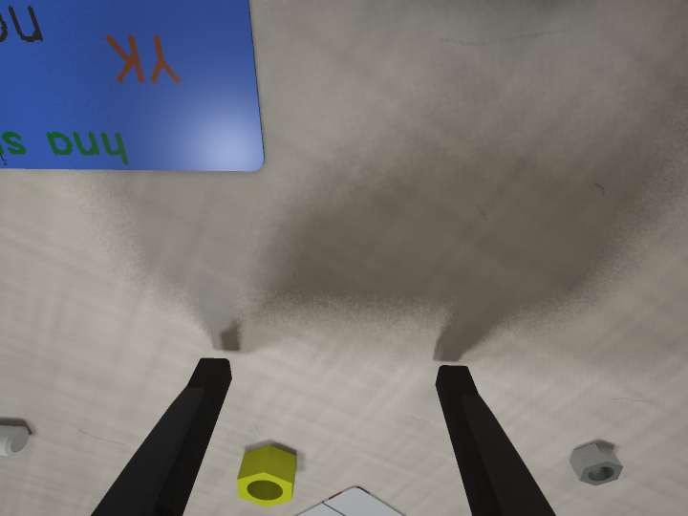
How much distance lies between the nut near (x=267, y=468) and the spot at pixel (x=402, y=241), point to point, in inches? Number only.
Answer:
4
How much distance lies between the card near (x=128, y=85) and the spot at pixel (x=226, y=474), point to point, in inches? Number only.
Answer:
5
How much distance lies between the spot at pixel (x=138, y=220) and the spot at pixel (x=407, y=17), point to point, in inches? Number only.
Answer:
3
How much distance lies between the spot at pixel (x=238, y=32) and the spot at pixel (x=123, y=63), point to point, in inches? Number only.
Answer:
1
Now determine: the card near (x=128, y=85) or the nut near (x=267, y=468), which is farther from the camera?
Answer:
nut
